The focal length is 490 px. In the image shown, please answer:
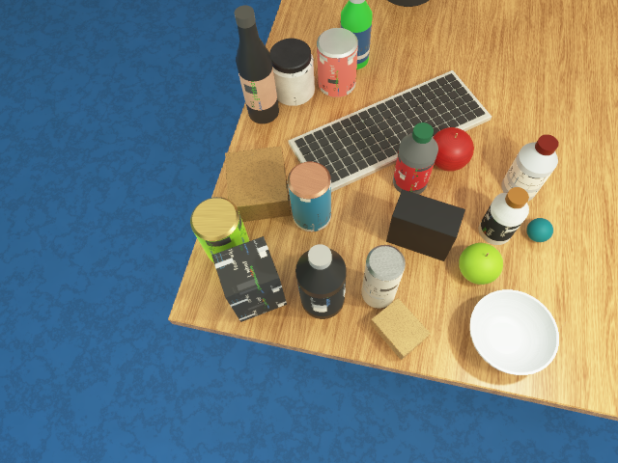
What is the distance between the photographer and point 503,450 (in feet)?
4.82

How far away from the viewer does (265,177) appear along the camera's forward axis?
0.82 metres

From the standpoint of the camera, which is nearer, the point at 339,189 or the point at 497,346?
the point at 497,346

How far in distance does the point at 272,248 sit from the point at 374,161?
238 millimetres

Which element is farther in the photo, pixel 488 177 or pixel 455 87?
pixel 455 87

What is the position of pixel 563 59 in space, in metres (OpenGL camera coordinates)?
(0.507, 0.344, -0.978)

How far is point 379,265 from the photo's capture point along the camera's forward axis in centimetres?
66.2

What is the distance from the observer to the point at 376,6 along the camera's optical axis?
3.501 ft

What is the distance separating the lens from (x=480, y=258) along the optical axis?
0.74 metres

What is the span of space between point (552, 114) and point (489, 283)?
387 mm

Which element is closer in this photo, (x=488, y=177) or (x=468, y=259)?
(x=468, y=259)

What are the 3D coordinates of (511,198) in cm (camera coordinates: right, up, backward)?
(29.6, 4.9, -71.8)

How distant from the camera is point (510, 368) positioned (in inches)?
27.74

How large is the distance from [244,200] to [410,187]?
28.1cm

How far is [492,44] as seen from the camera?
1.00 meters

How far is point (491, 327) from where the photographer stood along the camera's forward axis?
749mm

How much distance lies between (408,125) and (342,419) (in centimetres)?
100.1
